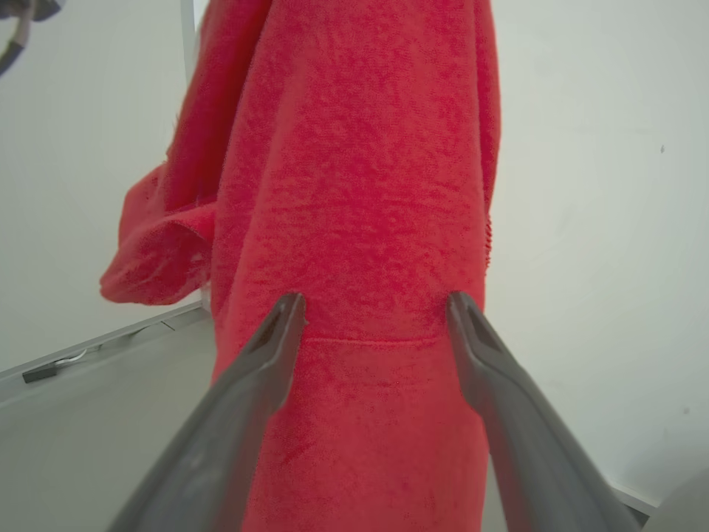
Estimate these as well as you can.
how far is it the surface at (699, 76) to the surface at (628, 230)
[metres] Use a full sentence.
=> The actual distance between the surface at (699, 76) and the surface at (628, 230) is close to 0.183 m.
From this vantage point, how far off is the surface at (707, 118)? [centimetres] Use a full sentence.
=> The surface at (707, 118) lies at roughly 36.5 cm from the camera.
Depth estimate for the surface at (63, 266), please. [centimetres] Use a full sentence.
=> Along the camera's viewing axis, the surface at (63, 266) is 62.8 cm out.
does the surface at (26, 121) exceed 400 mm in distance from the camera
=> Yes.
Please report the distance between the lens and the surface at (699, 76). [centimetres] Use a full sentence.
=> The surface at (699, 76) has a depth from the camera of 36.2 cm.
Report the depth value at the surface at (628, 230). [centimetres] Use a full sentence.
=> In this image, the depth of the surface at (628, 230) is roughly 43.8 cm.
